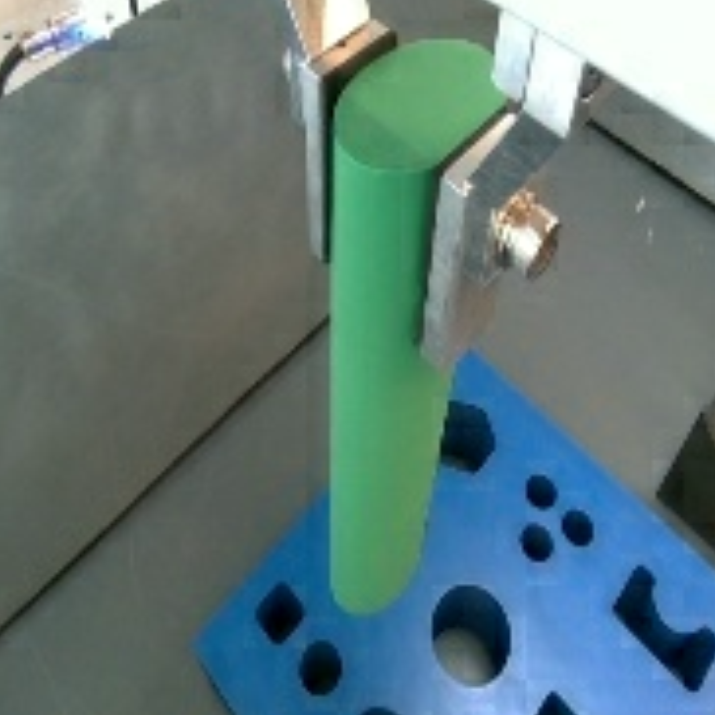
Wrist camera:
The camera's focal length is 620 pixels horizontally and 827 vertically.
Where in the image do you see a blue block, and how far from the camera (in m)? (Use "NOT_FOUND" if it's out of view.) x=496, y=681, 0.316 metres
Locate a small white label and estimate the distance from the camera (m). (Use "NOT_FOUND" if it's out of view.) NOT_FOUND
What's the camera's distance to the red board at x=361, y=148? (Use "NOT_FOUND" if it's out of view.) NOT_FOUND
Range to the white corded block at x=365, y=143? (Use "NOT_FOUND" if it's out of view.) NOT_FOUND
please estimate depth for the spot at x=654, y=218 around 0.555 metres
